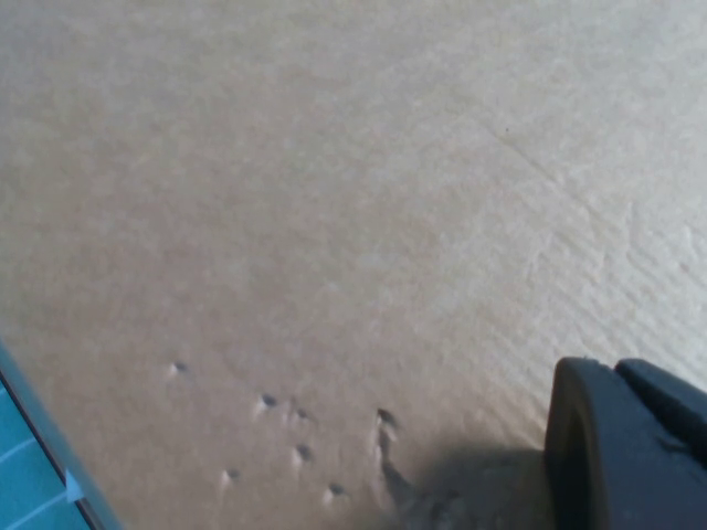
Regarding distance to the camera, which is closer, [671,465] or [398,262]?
[671,465]

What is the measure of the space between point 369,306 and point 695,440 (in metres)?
0.064

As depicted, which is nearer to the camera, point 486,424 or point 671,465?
point 671,465

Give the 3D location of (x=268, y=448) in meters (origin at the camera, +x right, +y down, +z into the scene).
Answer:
(-0.014, 0.032, 0.121)

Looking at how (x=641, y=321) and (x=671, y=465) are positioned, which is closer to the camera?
(x=671, y=465)

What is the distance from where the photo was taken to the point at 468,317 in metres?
0.133

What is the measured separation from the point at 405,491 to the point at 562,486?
0.026m

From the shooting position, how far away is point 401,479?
0.390 ft

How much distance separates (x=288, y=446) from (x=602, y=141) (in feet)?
0.328

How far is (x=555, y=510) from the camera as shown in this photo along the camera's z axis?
112 mm

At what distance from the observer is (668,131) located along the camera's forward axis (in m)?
0.158

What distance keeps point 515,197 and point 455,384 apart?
47 millimetres

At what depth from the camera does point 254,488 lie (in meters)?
0.118

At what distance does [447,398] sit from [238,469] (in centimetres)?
4.0

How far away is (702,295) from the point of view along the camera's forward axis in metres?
0.136

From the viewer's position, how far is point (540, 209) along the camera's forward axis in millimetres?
147

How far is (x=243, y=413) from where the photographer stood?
0.409 feet

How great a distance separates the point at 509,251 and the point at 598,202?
24mm

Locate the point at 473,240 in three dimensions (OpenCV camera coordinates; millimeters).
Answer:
(27, -7, 142)

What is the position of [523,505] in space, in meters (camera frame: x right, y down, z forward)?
(0.030, 0.040, 0.116)

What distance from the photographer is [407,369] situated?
0.419 ft
